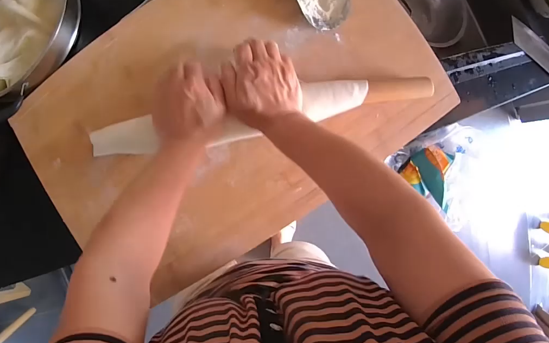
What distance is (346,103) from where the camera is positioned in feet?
1.453

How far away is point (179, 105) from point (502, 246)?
1608 millimetres

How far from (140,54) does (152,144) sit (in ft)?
0.489

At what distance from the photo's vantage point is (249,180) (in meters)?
0.469

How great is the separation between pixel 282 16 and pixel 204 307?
1.347ft

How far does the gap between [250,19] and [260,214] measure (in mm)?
288

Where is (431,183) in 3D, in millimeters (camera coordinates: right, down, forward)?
(282, 16, 551)

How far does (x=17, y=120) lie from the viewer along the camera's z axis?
1.384 feet

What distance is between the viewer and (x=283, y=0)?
18.62 inches

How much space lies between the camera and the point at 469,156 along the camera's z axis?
1.274m

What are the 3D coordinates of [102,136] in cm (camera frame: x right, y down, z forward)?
(-22.8, -5.0, 40.6)

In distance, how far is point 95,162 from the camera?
439mm

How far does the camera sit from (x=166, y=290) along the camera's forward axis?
1.506 ft

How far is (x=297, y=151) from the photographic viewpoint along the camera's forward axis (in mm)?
368

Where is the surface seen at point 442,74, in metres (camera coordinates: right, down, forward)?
(0.288, -0.164, 0.500)

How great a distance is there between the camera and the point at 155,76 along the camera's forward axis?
442 millimetres
